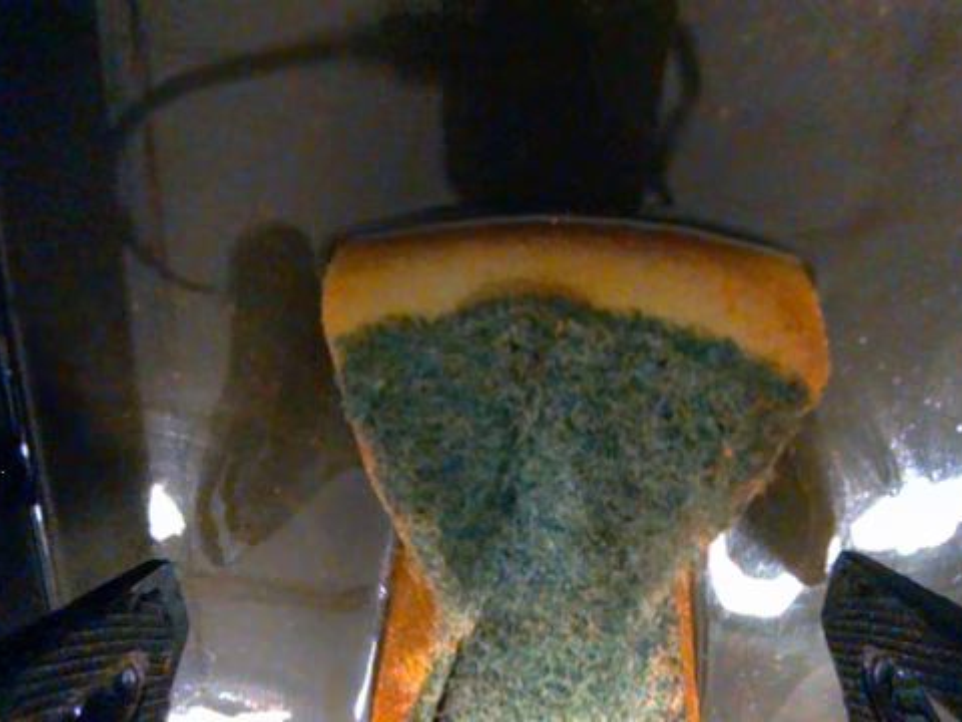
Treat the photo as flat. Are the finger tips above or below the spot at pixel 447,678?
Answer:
Above
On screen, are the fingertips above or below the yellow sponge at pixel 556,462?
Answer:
Below
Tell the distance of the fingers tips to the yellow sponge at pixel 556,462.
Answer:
Approximately 30 mm
